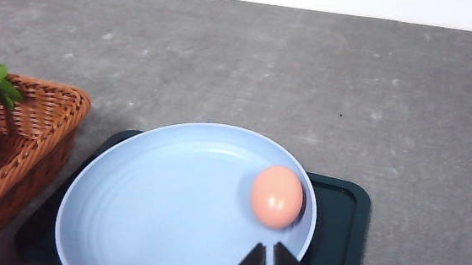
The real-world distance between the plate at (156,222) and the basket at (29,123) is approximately 7.3 in.
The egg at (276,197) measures 1.6 in across.
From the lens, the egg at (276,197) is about 11.6 in away.
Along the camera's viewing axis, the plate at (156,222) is 12.5 in out.
